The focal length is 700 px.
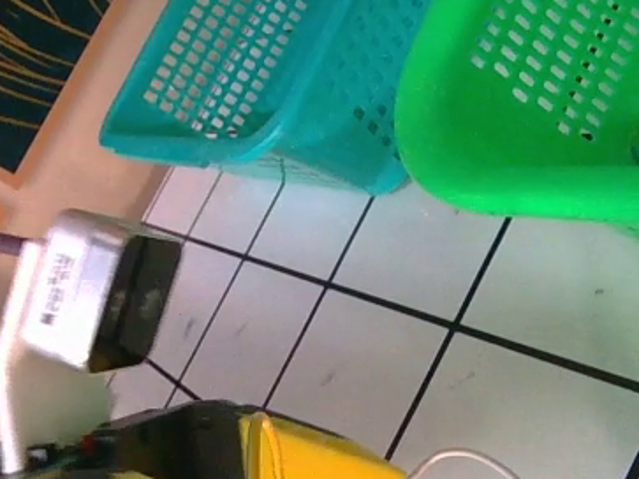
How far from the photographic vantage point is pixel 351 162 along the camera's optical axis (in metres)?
0.37

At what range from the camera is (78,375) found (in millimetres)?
202

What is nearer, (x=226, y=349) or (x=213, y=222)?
(x=226, y=349)

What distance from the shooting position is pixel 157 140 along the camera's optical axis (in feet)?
1.36

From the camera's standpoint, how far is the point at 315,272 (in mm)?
422

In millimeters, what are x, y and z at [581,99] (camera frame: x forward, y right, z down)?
(301, 105, -56)

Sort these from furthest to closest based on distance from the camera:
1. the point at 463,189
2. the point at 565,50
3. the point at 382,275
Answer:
1. the point at 382,275
2. the point at 565,50
3. the point at 463,189

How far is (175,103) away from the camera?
533 mm

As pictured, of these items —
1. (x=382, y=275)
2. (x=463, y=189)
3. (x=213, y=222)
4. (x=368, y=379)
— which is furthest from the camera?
(x=213, y=222)

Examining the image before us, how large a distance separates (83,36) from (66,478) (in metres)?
0.60

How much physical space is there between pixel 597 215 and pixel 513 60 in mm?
114

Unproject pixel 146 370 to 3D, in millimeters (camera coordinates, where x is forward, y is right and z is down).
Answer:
(512, -131, 99)

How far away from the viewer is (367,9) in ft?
1.08

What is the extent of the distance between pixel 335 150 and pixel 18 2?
1.452 ft

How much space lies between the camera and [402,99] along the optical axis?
26.6cm

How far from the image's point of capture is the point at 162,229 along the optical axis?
61.1 cm

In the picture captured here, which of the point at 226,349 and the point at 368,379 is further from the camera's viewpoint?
the point at 226,349

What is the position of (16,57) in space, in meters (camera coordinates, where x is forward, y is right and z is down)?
(0.644, -0.287, -0.173)

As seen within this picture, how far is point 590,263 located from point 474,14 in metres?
0.11

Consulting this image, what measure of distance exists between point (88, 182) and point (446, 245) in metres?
0.46

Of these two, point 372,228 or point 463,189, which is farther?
point 372,228

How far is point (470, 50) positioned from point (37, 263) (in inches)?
6.94

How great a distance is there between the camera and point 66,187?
0.68 meters
